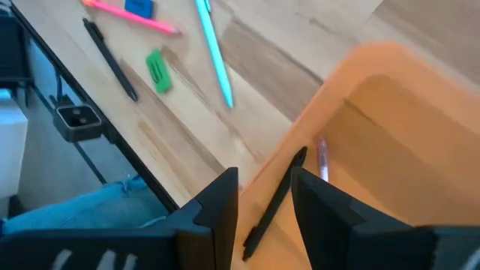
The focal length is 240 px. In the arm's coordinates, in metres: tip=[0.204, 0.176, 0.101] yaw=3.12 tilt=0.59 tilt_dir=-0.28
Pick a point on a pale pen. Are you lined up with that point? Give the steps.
Pale pen: at (322, 162)
Going straight down, the gripper lands at: (331, 133)
Error right in the picture: about -0.003 m
Error up in the picture: about -0.024 m
Picture right, in the arm's axes = (cos(yaw), sin(yaw)) = (cos(3.12), sin(3.12)) = (-1.000, 0.022)
Picture up, in the arm's axes = (-sin(yaw), cos(yaw)) = (-0.022, -1.000)
Move = error right * picture right + error up * picture up = -0.003 * (-1.000, 0.022) + (-0.024) * (-0.022, -1.000) = (0.004, 0.024) m
Goal = tip + move = (0.204, 0.176) + (0.004, 0.024) = (0.208, 0.200) m
Length of the move = sqrt(0.004^2 + 0.024^2) = 0.024 m
Lined up (within 0.02 m)? 0.024 >= 0.02, so no
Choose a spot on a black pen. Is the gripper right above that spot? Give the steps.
Black pen: at (274, 202)
Going straight down, the gripper lands at: (331, 133)
Error right in the picture: about -0.045 m
Error up in the picture: about -0.072 m
Picture right, in the arm's axes = (cos(yaw), sin(yaw)) = (cos(3.12), sin(3.12)) = (-1.000, 0.022)
Picture up, in the arm's axes = (-sin(yaw), cos(yaw)) = (-0.022, -1.000)
Move = error right * picture right + error up * picture up = -0.045 * (-1.000, 0.022) + (-0.072) * (-0.022, -1.000) = (0.047, 0.071) m
Goal = tip + move = (0.204, 0.176) + (0.047, 0.071) = (0.251, 0.247) m
Length of the move = sqrt(0.047^2 + 0.071^2) = 0.085 m
Lined up (within 0.02 m)? 0.085 >= 0.02, so no
